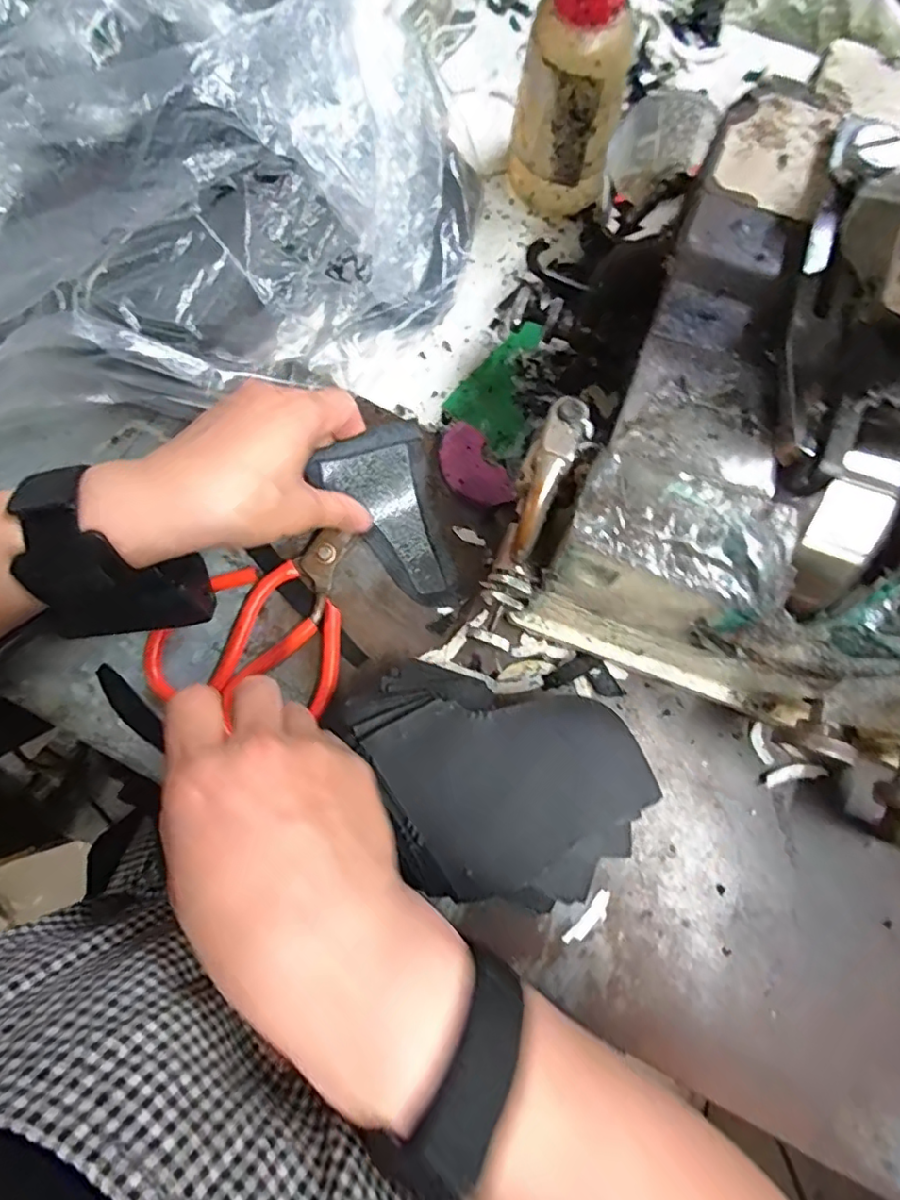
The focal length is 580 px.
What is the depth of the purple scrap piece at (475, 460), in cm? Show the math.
Opposite edges: (449, 424), (505, 504)
Physical size ≈ 5.9 cm
Apparent size = sqrt((505 - 449)^2 + (504 - 424)^2) = 98 px
Distance from the camera = focal length * physical size / apparent size = 580 * 5.9 / 98 = 34.9 cm
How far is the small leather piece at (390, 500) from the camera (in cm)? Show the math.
Opposite edges: (391, 420), (438, 609)
Physical size ≈ 11.2 cm
Apparent size = sqrt((438 - 391)^2 + (609 - 420)^2) = 195 px
Distance from the camera = focal length * physical size / apparent size = 580 * 11.2 / 195 = 33.3 cm
